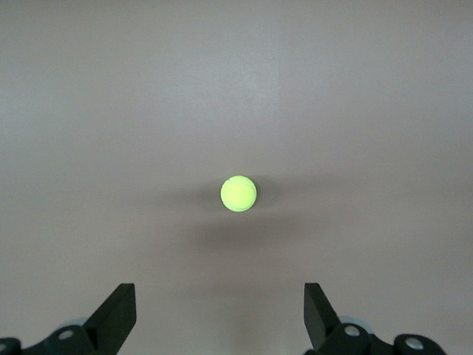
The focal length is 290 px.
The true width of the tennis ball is 6.1 cm.
